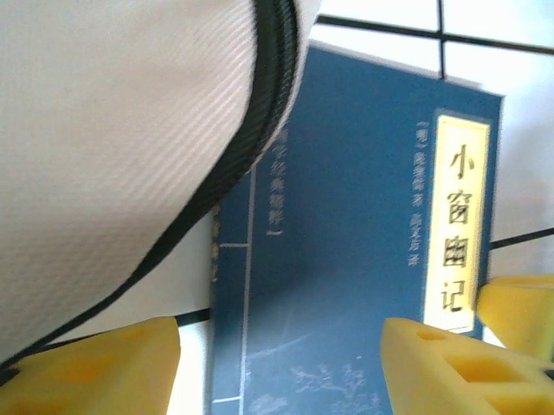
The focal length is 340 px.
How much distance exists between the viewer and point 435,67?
6.02 inches

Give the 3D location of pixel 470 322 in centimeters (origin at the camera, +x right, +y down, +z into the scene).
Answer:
(8.8, 5.1, 15.3)

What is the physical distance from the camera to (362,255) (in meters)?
0.127

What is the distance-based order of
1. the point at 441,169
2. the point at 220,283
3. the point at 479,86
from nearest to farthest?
the point at 220,283
the point at 441,169
the point at 479,86

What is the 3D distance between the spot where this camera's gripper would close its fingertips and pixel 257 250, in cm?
2.8

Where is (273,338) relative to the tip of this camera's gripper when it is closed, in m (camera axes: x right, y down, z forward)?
(-0.002, 0.009, 0.020)

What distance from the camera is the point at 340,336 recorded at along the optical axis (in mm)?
125

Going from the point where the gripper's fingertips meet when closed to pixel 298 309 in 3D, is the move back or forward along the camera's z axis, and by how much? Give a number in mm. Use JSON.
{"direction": "forward", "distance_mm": 24}

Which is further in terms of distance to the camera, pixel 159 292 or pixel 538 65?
pixel 538 65

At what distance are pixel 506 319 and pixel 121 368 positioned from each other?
139 millimetres

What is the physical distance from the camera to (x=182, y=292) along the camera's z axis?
0.361ft

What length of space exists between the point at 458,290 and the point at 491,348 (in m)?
0.084

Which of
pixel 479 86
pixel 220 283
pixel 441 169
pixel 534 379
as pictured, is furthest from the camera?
pixel 479 86

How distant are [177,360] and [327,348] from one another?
54mm

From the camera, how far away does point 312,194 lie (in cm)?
11.8

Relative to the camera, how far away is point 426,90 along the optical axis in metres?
0.136

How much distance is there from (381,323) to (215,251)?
71mm

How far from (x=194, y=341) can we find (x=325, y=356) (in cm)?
4.7

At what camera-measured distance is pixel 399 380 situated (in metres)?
0.082

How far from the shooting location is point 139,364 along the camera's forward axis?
7.1cm

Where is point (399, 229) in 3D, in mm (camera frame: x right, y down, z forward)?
(48, 8, 134)

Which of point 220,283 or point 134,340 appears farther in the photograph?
point 220,283

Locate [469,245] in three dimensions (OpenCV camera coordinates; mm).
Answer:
(86, 16, 150)

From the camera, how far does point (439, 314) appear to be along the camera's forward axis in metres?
0.145

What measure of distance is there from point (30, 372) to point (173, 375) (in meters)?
0.037

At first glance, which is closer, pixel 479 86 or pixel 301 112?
pixel 301 112

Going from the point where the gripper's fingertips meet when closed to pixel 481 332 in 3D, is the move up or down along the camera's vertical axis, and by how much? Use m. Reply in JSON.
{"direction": "down", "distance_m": 0.023}
